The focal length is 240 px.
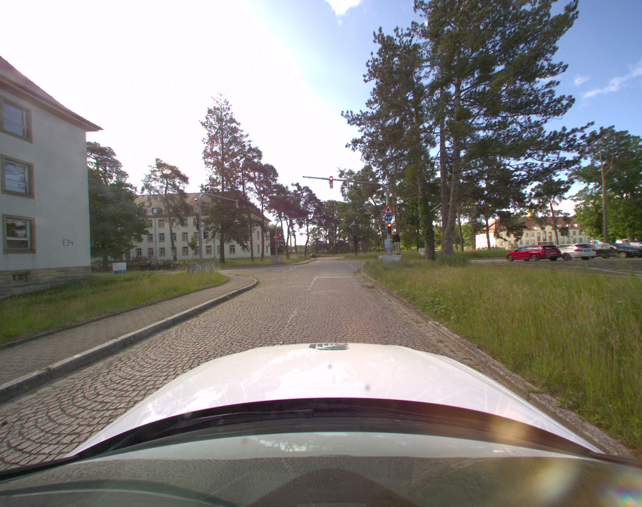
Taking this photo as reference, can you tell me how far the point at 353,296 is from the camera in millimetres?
8305

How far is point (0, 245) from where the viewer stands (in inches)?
542

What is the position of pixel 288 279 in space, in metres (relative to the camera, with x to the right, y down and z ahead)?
(-2.20, 1.63, 14.39)

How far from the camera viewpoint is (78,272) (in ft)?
58.9

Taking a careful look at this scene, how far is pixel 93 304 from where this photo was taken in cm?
672

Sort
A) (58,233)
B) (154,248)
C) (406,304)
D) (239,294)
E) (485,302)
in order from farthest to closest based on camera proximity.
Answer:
(154,248) > (58,233) > (239,294) > (406,304) > (485,302)

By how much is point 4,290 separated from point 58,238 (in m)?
4.26

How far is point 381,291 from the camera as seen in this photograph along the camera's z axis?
9.75m

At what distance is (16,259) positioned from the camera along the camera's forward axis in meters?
14.4

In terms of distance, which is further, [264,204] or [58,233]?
[264,204]

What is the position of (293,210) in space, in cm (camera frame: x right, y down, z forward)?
(-532, -684, 4010)

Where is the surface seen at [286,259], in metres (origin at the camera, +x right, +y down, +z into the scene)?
(-6.75, 1.25, 41.63)

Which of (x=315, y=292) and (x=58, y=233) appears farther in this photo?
(x=58, y=233)

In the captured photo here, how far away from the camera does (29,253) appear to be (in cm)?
1509

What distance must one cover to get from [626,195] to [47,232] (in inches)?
3972

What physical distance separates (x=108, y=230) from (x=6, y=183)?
17.2 m

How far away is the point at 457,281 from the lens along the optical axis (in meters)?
6.25

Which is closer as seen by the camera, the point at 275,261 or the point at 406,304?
the point at 406,304

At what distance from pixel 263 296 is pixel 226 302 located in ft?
4.32

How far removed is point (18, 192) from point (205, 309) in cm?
1766

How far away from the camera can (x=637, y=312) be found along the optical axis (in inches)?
120

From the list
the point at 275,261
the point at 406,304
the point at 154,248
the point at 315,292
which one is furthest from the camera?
the point at 154,248

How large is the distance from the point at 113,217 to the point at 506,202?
135ft
